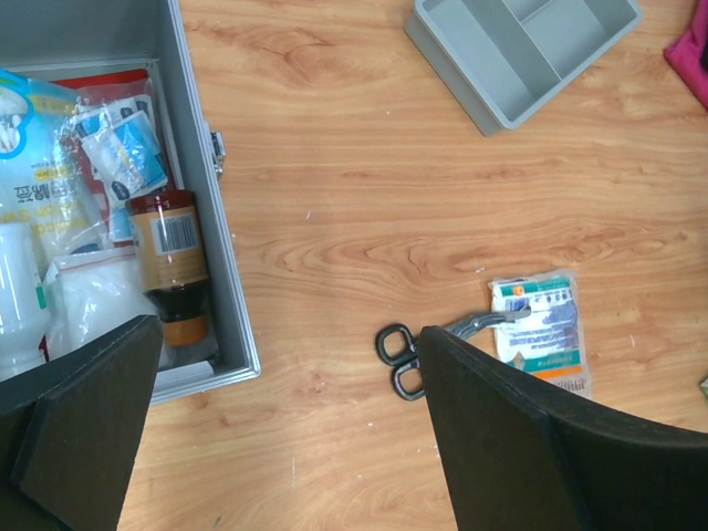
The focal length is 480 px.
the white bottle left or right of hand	Left
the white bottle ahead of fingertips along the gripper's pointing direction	7.6 cm
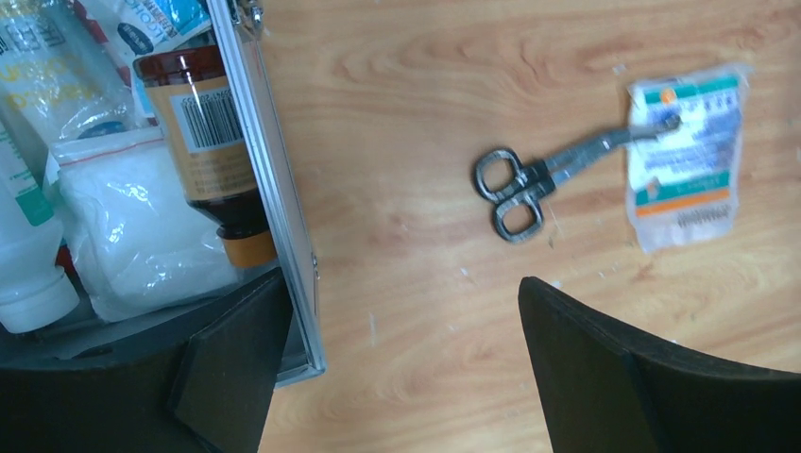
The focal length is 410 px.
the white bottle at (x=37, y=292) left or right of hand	Left
